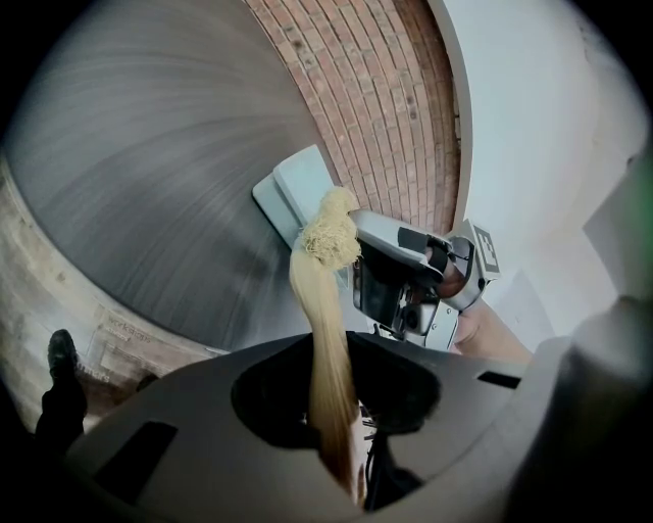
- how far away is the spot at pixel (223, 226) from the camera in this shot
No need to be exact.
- About 3 in.
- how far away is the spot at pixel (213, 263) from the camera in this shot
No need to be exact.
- About 3 in.
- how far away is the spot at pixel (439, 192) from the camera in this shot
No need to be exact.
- About 31 in.
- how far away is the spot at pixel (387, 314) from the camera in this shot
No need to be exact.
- About 6 in.
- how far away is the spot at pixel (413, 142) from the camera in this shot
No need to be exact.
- About 23 in.
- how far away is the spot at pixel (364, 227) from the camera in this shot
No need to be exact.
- About 5 in.
